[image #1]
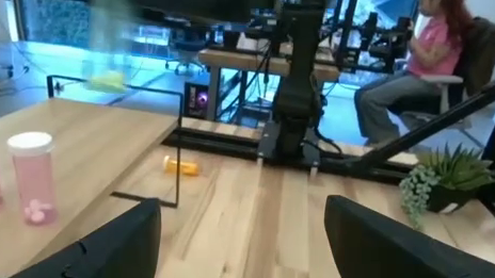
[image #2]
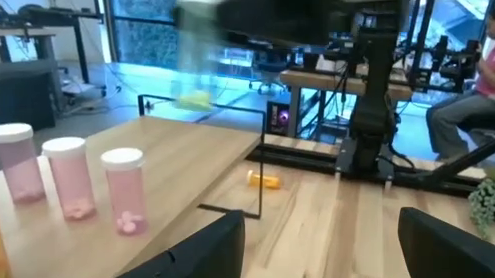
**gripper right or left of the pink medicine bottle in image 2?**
Right.

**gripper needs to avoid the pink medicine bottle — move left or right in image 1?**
Right.

